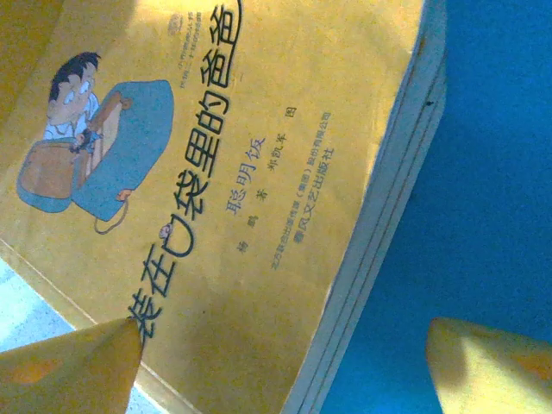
The gap from the gripper tips to the yellow cartoon book at (211,159) is around six centimetres.
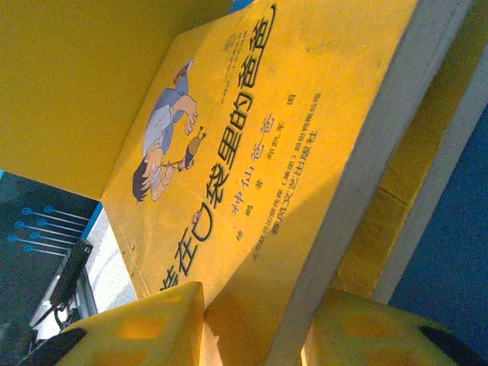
The gap from the gripper tips to the yellow cartoon book at (278,108) is around six centimetres.
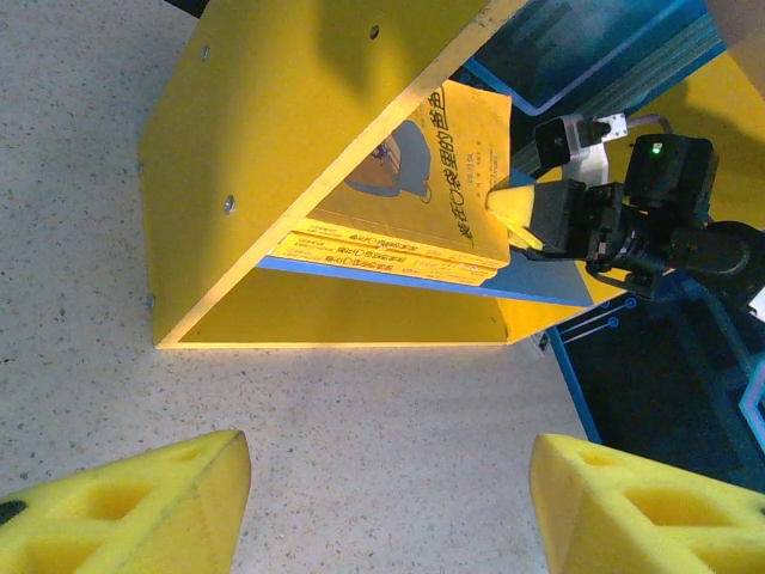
The gap from the gripper tips to the yellow book at (304,248) is around nineteen centimetres.
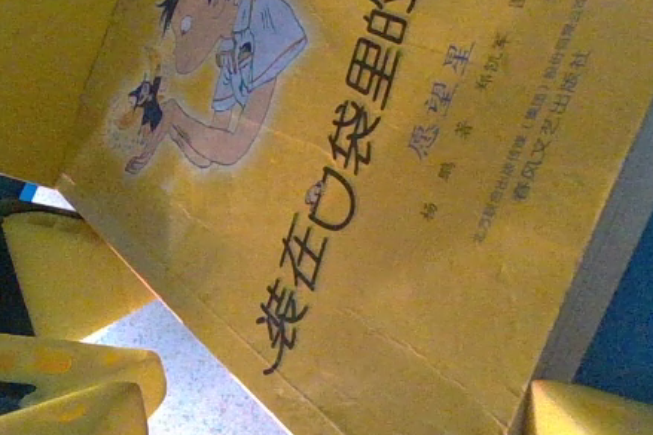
The gap from the gripper tips to the yellow cover at (356,163) is around five centimetres.
